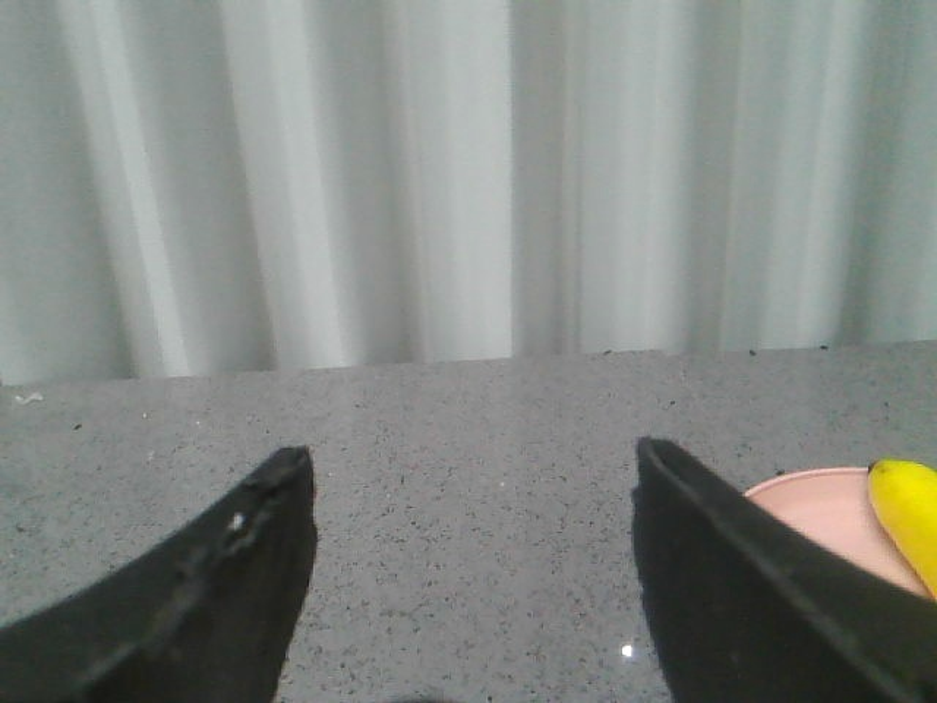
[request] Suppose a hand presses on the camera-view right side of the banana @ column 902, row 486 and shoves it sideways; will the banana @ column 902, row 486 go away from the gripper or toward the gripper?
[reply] toward the gripper
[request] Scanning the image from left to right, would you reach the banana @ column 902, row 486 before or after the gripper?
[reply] after
